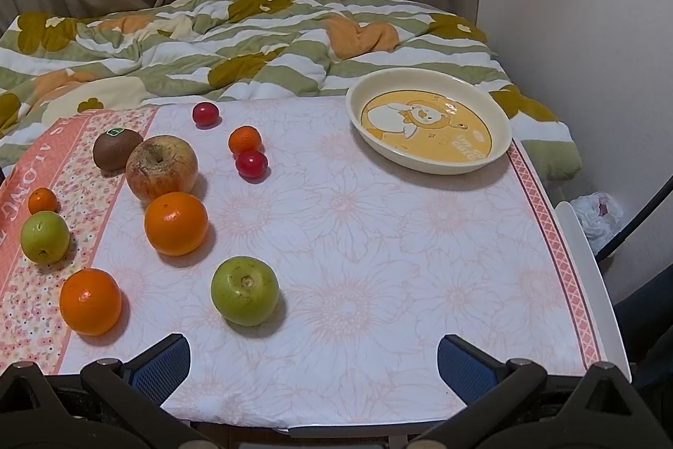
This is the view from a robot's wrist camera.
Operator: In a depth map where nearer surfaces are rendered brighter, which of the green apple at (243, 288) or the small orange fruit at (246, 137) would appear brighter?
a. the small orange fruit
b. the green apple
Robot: b.
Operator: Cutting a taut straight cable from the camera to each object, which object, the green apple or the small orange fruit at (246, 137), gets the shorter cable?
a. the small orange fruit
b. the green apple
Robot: b.
